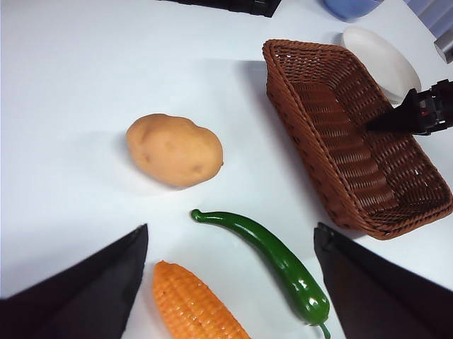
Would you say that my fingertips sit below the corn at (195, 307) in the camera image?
no
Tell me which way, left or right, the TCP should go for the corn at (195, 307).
left
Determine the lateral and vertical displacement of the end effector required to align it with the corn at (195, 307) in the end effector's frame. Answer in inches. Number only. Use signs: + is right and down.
(-1.0, 4.0)
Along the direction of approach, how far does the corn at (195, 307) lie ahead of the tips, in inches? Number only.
2.6
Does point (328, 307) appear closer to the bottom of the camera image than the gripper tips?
yes
